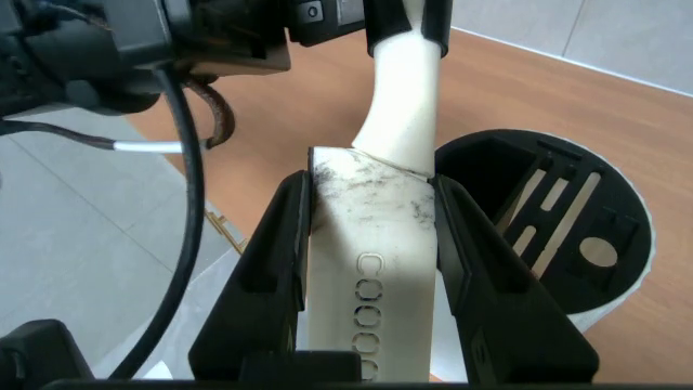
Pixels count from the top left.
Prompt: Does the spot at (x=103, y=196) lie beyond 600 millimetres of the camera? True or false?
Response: true

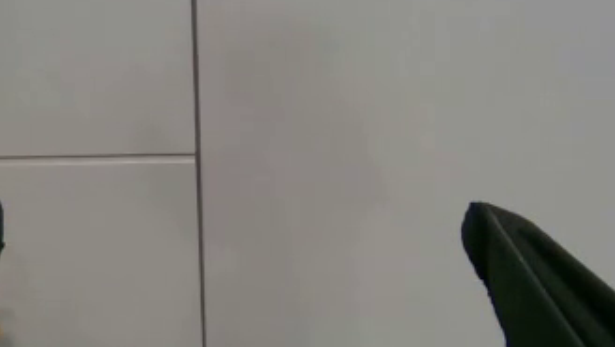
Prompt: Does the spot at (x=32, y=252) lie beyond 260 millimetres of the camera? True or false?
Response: true

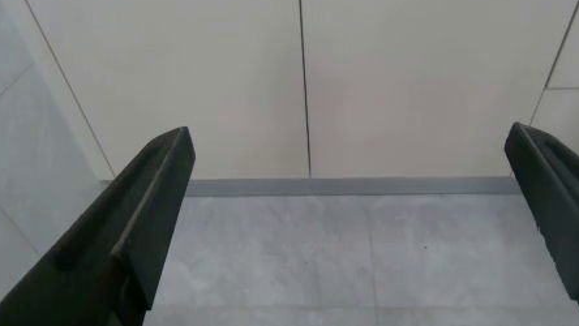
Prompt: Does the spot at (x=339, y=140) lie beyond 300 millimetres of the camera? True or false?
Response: true

